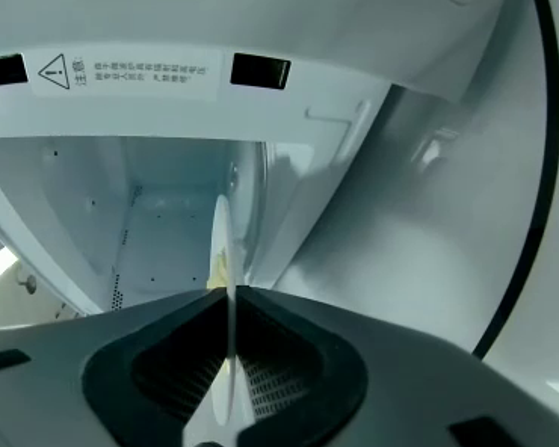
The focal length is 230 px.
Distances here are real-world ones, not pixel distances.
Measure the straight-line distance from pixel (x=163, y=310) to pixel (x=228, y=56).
About 9.9 cm
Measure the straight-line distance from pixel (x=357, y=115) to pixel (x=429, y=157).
About 4.1 cm
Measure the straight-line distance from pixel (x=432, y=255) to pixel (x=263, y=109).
About 10.3 cm
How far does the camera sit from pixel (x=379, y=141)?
About 12.6 cm
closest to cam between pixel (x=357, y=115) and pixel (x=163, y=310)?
Pixel (x=163, y=310)
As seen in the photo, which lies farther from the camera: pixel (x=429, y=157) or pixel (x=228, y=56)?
Pixel (x=429, y=157)
